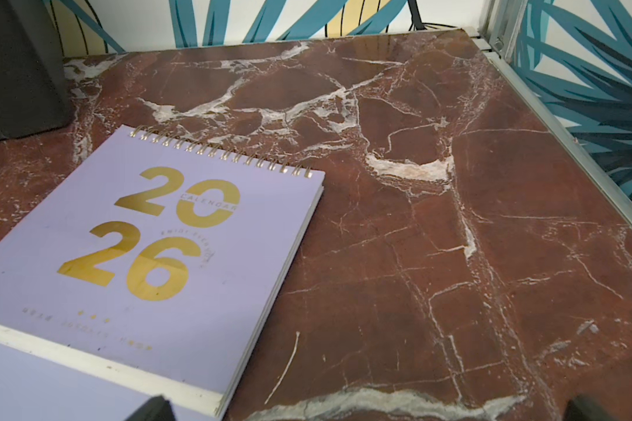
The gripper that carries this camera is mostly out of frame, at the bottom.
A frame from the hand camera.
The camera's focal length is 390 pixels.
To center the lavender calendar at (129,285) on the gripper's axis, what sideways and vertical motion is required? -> It's 122 mm left and 41 mm down.
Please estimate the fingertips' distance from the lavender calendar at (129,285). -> The lavender calendar at (129,285) is 160 mm away.
